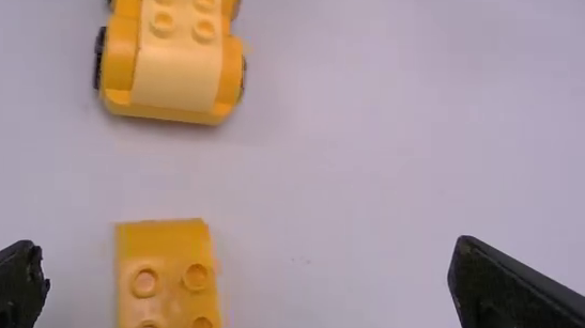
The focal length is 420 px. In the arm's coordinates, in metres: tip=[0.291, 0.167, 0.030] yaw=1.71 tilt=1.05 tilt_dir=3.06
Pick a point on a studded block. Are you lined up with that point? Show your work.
Studded block: at (169, 291)
Spot straight below the gripper: (194, 293)
Error right in the picture ≈ -0.008 m
Error up in the picture ≈ 0.000 m
Picture right, in the arm's axes = (cos(yaw), sin(yaw)) = (cos(1.71), sin(1.71)) = (-0.139, 0.990)
Picture up, in the arm's axes = (-sin(yaw), cos(yaw)) = (-0.990, -0.139)
Move = error right · picture right + error up · picture up = -0.008 · (-0.139, 0.990) + 0.000 · (-0.990, -0.139) = (0.001, -0.008) m
Goal = tip + move = (0.291, 0.167) + (0.001, -0.008) = (0.292, 0.159) m
Length of the move = √(0.001² + (-0.008)²) = 0.008 m
Lined up (within 0.02 m)? 0.008 < 0.02, so yes
